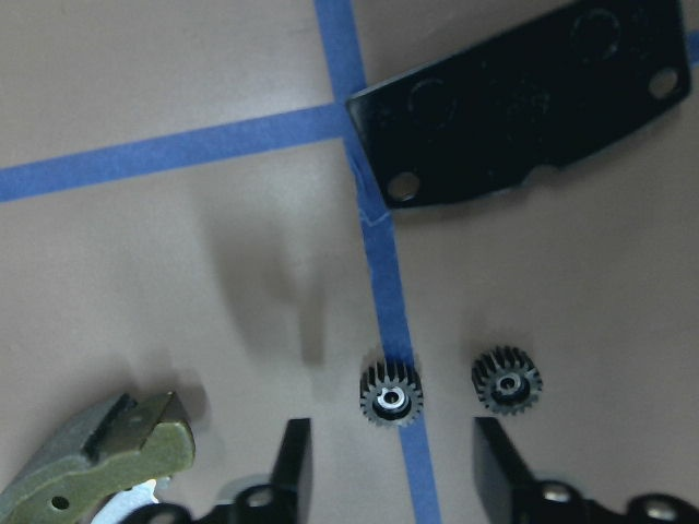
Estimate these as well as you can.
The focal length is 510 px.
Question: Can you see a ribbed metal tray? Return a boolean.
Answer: False

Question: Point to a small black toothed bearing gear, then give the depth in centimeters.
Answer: column 392, row 393, 17.5 cm

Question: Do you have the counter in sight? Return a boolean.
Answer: True

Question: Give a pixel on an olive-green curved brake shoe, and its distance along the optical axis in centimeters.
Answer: column 98, row 471, 16.8 cm

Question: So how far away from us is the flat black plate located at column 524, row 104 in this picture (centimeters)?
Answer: 13.8

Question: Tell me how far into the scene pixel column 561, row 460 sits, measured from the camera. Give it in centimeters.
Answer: 19.2

